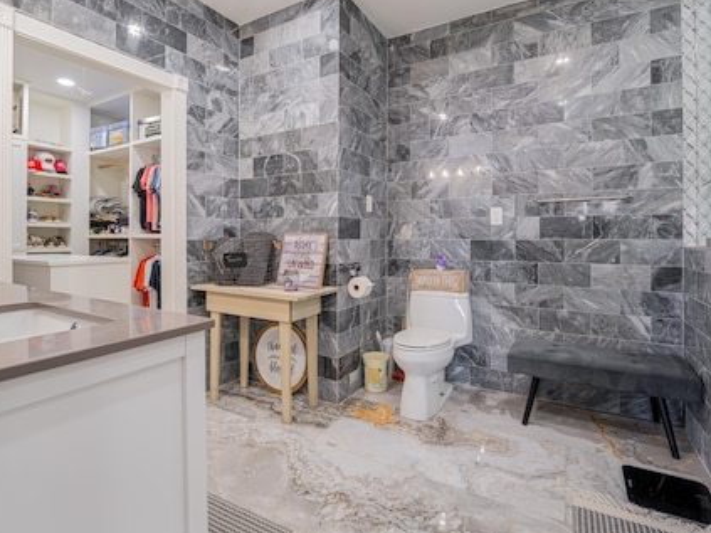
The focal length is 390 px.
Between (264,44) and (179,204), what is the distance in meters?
1.33

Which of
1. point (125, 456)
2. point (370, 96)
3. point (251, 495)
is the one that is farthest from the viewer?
point (370, 96)

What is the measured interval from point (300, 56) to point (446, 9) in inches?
43.6

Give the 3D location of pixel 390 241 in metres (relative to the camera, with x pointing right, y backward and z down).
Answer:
(0.29, -3.12, -0.23)

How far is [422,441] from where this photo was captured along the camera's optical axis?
2170 mm

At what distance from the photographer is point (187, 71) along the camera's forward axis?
8.33 feet

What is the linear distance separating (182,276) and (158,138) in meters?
1.24

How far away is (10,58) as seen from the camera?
180cm

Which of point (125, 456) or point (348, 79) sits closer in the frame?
point (125, 456)

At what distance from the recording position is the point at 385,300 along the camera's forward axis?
313 centimetres

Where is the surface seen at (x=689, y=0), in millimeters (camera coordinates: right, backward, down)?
(1953, -2059, -1555)

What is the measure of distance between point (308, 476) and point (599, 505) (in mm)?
1249

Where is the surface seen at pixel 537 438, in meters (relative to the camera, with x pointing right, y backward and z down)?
(1.00, -2.19, 0.92)

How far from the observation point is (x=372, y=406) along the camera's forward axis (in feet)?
8.44

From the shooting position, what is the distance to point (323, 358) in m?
2.64

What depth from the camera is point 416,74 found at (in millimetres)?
2916

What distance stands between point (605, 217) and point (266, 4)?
2.68 meters

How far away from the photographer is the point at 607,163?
2.32m

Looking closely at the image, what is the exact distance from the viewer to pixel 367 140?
9.12 feet

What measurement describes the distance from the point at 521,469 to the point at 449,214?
1654mm

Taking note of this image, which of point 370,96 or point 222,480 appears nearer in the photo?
point 222,480

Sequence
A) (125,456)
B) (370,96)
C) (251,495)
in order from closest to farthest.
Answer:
1. (125,456)
2. (251,495)
3. (370,96)

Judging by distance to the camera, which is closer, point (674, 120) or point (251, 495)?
point (251, 495)
